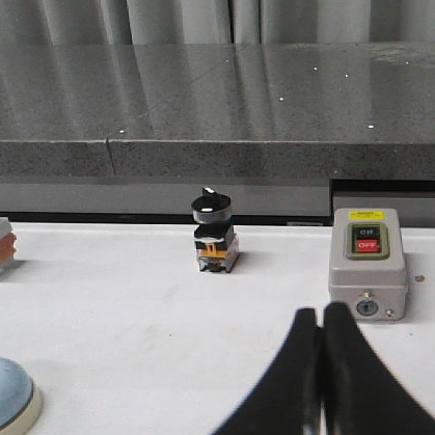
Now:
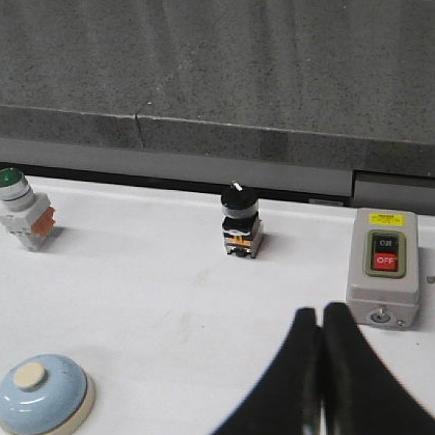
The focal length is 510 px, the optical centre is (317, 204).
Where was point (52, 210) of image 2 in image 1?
[13, 237]
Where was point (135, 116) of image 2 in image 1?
[106, 141]
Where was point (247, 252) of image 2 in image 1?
[222, 267]
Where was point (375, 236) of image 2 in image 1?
[355, 227]
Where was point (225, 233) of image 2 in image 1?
[197, 242]
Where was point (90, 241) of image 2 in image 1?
[52, 269]
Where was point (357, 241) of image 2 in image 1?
[337, 233]
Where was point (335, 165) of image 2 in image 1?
[311, 176]
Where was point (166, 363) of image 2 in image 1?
[127, 371]
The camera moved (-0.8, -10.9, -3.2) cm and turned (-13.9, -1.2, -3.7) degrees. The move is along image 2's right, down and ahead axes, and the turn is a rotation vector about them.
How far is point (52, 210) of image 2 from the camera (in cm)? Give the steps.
Same point in image 1: (13, 237)
Lens distortion: small
Corrected for the turn = (13, 237) rotated by (13.9, 1.2, 3.7) degrees = (24, 93)
Disparity in y = 93 - 210 = -117 px
Pixels from centre = 93 - 204 = -111 px
Depth = (focal length × move down - pixels from centre × move ahead) / disparity = (510 × (-10.9) - (-111) × (-3.2)) / (-117) = (-5559 - 355.2) / (-117) = -5914.2 / (-117) = 50.5 cm
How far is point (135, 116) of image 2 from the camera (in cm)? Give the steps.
Same point in image 1: (106, 141)
Lens distortion: small
Corrected for the turn = (106, 141) rotated by (13.9, 1.2, 3.7) degrees = (114, -4)
Disparity in y = -4 - 116 = -120 px
Pixels from centre = -4 - 204 = -208 px
Depth = (focal length × move down - pixels from centre × move ahead) / disparity = (510 × (-10.9) - (-208) × (-3.2)) / (-120) = (-5559 - 665.6) / (-120) = -6224.6 / (-120) = 51.9 cm
